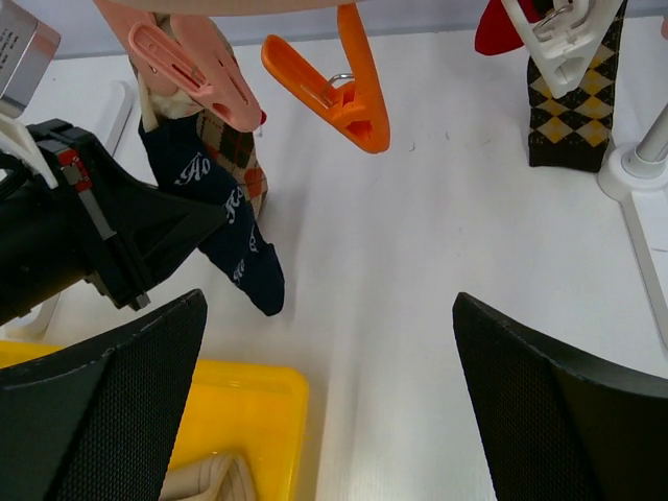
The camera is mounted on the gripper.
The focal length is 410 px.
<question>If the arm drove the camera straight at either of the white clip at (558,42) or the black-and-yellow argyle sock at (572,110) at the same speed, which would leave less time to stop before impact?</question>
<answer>the white clip</answer>
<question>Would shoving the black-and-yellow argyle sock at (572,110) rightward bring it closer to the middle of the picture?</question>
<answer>no</answer>
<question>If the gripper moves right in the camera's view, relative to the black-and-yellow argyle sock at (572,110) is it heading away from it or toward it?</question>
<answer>toward it</answer>
